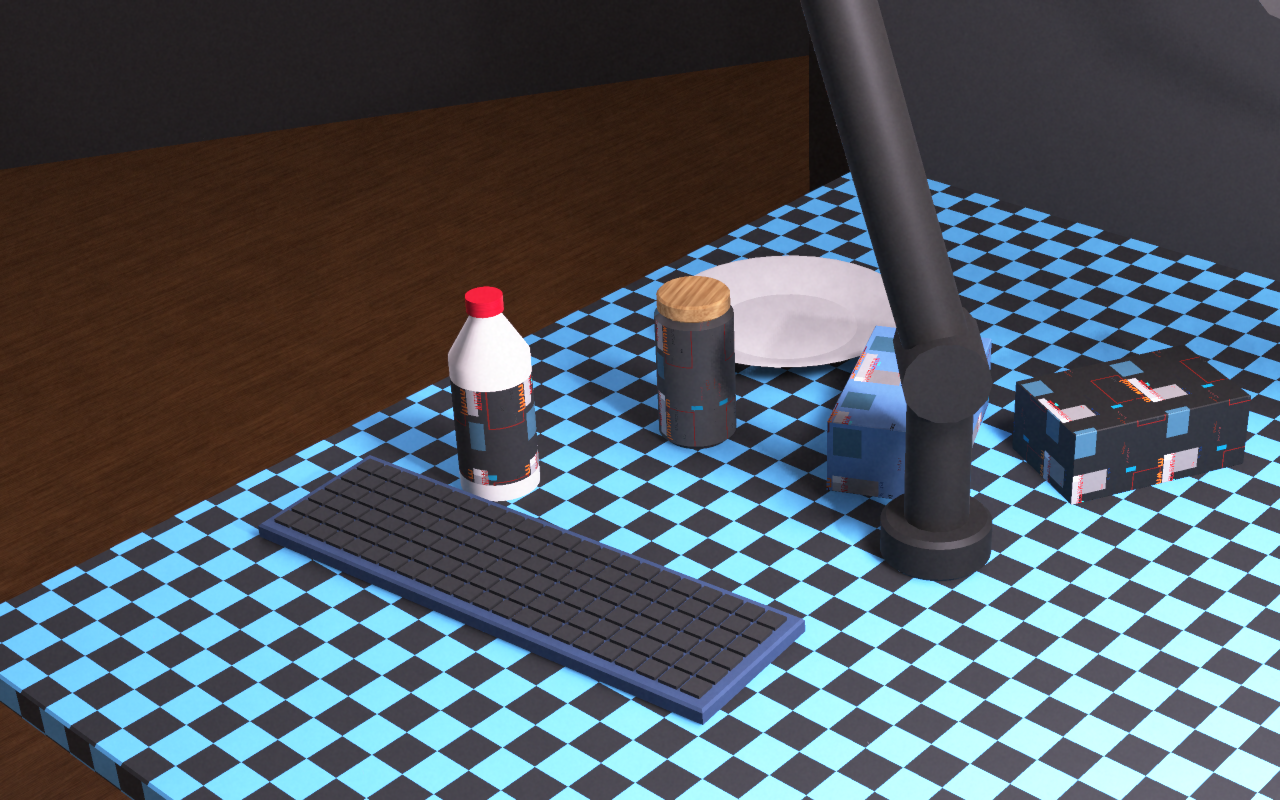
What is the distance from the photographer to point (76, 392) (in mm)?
3744

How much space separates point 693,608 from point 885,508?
182 millimetres

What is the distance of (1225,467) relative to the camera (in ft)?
5.395

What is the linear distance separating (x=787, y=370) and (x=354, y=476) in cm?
41.2

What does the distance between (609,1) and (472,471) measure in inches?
136.08

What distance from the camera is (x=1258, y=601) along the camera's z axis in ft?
4.864

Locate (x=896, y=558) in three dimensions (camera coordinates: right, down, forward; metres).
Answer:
(0.194, 0.120, 1.527)

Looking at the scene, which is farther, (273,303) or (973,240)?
(273,303)

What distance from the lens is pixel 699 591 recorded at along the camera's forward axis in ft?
4.907

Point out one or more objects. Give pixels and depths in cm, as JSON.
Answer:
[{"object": "jar", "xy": [695, 362], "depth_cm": 166.1}, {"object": "bottle", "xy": [493, 402], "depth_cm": 160.5}]

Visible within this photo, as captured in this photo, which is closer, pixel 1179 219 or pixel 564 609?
pixel 564 609

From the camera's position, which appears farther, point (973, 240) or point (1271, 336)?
point (973, 240)

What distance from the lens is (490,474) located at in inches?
64.47

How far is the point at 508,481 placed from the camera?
1642mm

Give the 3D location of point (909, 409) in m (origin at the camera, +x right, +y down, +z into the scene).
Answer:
(0.199, 0.007, 1.487)

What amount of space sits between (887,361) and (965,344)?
0.260 meters

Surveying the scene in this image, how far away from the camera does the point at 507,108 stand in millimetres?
4921

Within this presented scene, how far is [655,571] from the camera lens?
1521 mm
